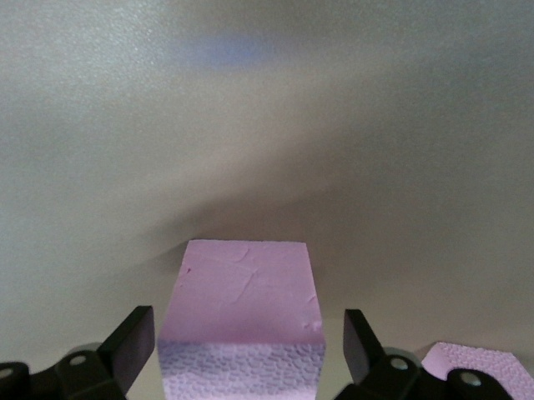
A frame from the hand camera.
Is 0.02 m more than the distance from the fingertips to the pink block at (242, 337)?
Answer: No.
